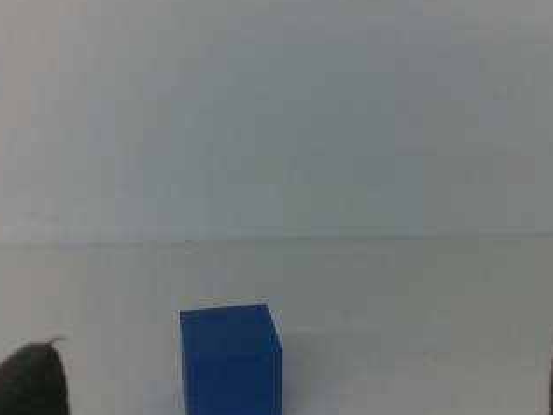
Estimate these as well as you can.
- What distance is the blue cube located at <233, 372> from the camera at?
- 0.411 m.
- What distance is pixel <492, 139> from the camera at?
- 0.632 m.
- What distance is pixel <280, 154> from the camera at?
- 0.629 m.
- What distance is pixel <310, 387> from the camera at?
- 0.474 m.
- What distance is pixel <410, 260> from the camera at?
- 0.628 m.
